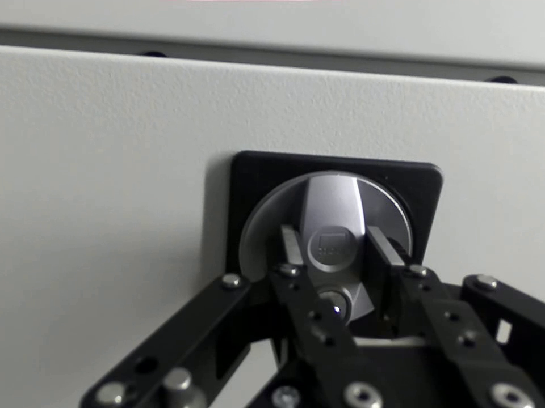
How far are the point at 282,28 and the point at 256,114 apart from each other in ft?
0.104

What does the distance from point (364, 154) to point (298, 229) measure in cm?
4.1

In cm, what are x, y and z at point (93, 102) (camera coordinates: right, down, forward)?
(-6.8, -3.9, 14.4)

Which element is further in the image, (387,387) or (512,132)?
(512,132)

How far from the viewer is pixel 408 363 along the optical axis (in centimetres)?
8.8

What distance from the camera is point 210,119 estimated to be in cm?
14.9

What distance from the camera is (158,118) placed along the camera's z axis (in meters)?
0.148

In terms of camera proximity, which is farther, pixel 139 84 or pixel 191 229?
pixel 191 229

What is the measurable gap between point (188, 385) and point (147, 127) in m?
0.101

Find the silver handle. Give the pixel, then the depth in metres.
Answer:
[332,207], 0.157 metres

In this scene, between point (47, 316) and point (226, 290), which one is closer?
point (226, 290)

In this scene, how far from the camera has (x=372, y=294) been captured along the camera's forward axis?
0.150 metres

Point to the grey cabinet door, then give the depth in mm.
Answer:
(65,192), 155 mm

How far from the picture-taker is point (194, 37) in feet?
0.458

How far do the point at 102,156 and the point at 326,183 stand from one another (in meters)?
0.090

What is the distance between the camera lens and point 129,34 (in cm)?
13.8

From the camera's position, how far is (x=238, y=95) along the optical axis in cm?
14.6

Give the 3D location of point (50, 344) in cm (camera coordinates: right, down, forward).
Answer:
(-10.6, 6.7, 18.0)

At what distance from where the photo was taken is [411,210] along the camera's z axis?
16.3 centimetres
